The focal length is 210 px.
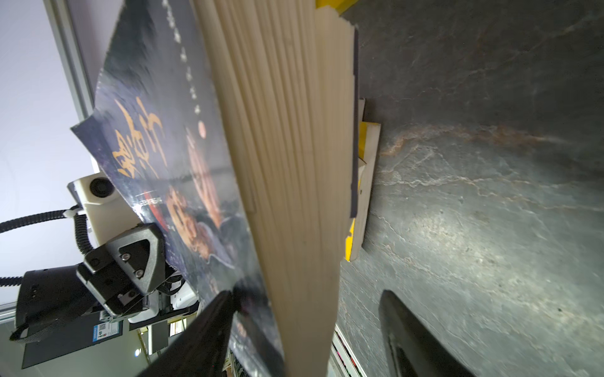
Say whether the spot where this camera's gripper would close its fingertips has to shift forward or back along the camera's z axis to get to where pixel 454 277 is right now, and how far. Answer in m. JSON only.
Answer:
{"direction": "forward", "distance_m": 0.065}

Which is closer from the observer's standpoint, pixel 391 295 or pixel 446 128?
pixel 391 295

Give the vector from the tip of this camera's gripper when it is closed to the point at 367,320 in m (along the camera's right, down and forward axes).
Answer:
(0.078, 0.108, 0.163)

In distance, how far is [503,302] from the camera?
13.4 centimetres

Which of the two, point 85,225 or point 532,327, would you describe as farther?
point 85,225

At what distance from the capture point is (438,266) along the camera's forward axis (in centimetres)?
16.9

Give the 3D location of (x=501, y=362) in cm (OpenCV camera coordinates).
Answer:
(12.8, 11.0, 13.8)

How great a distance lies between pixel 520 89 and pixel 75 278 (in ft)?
1.362

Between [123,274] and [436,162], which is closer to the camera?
[436,162]

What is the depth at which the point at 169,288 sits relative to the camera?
237 mm

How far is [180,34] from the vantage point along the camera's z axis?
5.1 cm

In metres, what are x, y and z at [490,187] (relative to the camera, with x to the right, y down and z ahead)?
(0.117, 0.003, 0.133)

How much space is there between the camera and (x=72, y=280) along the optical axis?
9.13 inches

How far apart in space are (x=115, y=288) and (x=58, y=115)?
0.512m

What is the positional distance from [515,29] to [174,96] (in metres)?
0.171

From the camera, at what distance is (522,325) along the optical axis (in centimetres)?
12.6

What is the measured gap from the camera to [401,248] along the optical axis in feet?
0.653

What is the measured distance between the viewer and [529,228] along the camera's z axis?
0.390 ft

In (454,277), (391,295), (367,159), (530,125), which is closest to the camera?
(391,295)

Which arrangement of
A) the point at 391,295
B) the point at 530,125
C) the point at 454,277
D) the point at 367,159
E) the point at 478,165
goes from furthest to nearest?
the point at 367,159
the point at 454,277
the point at 478,165
the point at 530,125
the point at 391,295

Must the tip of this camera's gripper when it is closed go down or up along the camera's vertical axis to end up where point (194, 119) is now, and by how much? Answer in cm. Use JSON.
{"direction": "up", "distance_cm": 6.7}

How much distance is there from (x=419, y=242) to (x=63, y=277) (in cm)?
36.8

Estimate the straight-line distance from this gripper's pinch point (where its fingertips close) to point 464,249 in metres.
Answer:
0.128

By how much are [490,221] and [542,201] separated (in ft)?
0.090

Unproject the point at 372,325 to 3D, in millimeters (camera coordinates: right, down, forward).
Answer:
(81, 159, 251)

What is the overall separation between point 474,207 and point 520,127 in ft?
0.168

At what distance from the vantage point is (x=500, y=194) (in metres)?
0.129
